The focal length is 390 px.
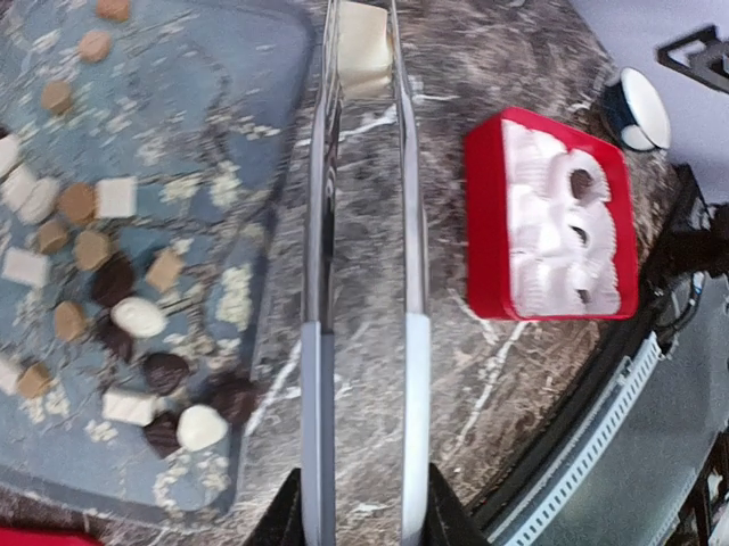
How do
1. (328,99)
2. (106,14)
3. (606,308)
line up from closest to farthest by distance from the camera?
(328,99) → (106,14) → (606,308)

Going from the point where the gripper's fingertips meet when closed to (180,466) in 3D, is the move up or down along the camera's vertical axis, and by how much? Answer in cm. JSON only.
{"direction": "down", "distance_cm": 8.9}

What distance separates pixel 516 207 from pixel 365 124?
16.1 centimetres

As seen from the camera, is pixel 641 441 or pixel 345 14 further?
pixel 641 441

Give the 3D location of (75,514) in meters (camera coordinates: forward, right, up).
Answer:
(0.217, -0.225, -0.194)

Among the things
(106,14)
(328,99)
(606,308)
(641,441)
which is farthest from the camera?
(641,441)

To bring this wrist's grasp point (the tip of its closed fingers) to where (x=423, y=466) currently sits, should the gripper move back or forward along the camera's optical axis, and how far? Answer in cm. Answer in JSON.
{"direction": "back", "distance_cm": 2.7}

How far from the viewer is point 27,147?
0.220 m

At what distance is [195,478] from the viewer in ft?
0.819

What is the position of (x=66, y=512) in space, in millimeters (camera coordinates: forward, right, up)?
(215, -233, -193)

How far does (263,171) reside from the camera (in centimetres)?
28.1

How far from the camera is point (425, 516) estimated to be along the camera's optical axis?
6.6cm

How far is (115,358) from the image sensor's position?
23.7 cm

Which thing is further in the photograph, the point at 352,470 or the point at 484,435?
the point at 484,435

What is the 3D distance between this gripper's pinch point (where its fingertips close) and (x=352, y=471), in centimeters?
22.5

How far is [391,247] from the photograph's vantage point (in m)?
0.314

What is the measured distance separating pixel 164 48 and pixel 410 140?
0.292m

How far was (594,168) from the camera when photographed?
0.373 metres

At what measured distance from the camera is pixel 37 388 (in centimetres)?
20.1

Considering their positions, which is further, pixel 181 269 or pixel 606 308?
pixel 606 308

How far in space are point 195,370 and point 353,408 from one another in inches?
4.90

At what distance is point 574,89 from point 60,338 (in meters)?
0.600

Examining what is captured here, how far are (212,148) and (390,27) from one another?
20.1cm

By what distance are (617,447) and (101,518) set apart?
1.863ft

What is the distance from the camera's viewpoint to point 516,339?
1.140 ft

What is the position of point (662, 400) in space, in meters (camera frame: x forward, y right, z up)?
(0.429, 0.451, -0.186)

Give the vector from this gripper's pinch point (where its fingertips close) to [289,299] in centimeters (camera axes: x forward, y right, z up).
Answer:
(19.4, -5.0, 3.5)
